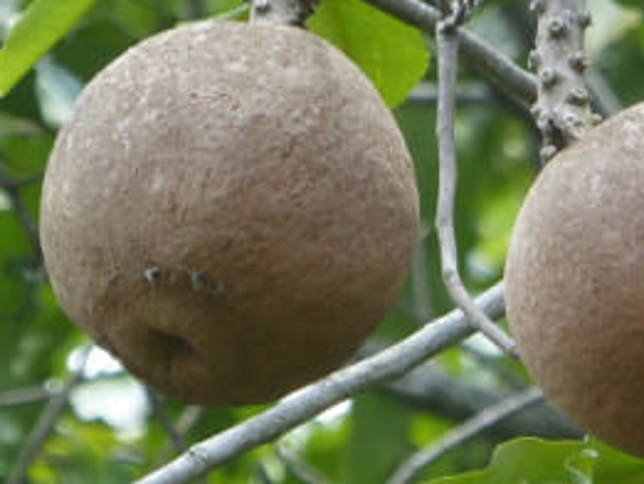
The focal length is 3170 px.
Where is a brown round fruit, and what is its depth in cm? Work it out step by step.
Pixel: (230, 211)
Edge pixels: (176, 393), (284, 28)
Size in pixels = √((284 − 176)² + (393 − 28)²) = 381 px
Physical size ≈ 9.0 cm
Distance from the camera = focal length × physical size ÷ size in pixels = 3170 × 9.0 ÷ 381 = 74.9 cm
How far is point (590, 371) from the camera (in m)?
0.72
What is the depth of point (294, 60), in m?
0.76
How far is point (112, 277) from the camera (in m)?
0.75
